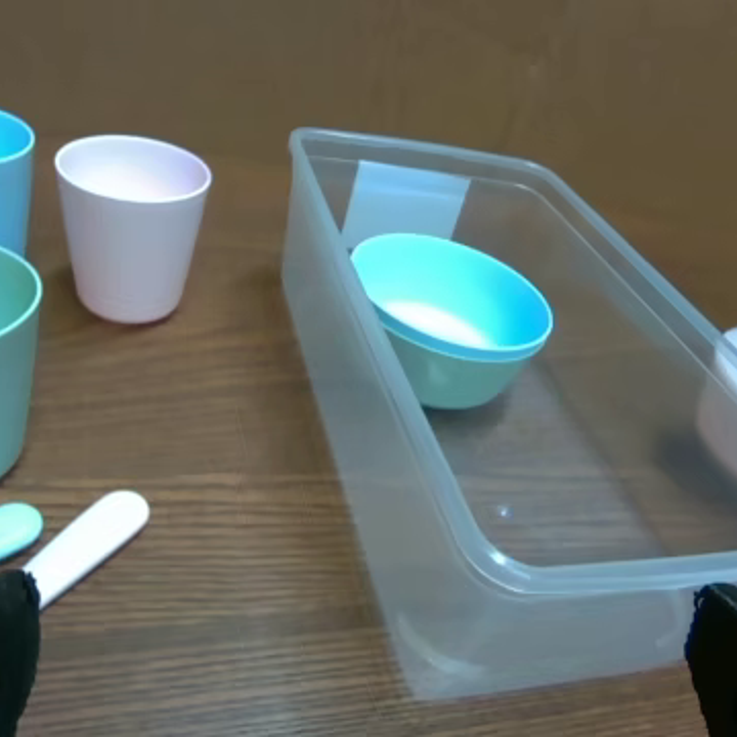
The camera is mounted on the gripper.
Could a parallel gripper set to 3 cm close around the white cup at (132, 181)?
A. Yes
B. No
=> B
